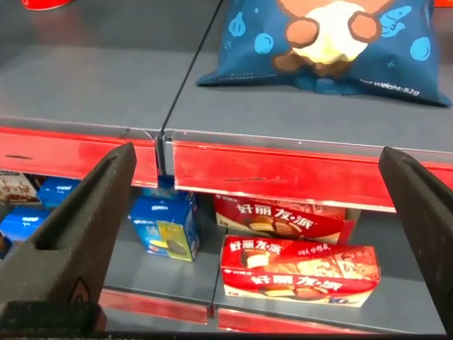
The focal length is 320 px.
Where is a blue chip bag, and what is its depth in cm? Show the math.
Position in the image: (343, 42)
Edge pixels: (225, 29), (437, 47)
Size in pixels = sqrt((437 - 225)^2 + (47 - 29)^2) = 213 px
True size ≈ 17.4 cm
Depth = focal length * true size / size in pixels = 320 * 17.4 / 213 = 26.1 cm
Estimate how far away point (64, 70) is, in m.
0.318
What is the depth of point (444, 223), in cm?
8.4
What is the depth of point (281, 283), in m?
0.481
